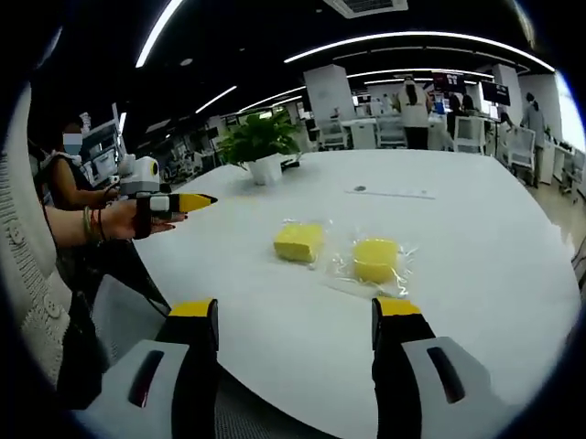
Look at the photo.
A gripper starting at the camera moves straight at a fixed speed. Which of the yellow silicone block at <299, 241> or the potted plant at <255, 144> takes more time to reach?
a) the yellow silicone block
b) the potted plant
b

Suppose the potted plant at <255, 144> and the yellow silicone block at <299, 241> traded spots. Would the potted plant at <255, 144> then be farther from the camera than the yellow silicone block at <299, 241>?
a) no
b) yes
a

